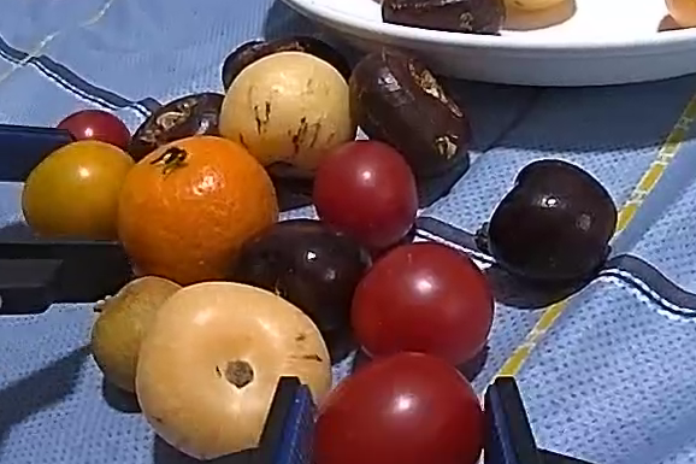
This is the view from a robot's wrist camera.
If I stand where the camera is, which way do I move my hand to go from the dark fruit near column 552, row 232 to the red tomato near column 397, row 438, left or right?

left

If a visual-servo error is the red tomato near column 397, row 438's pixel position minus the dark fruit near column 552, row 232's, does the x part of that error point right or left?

left

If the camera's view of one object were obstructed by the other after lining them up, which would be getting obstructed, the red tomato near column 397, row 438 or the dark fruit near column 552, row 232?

the dark fruit

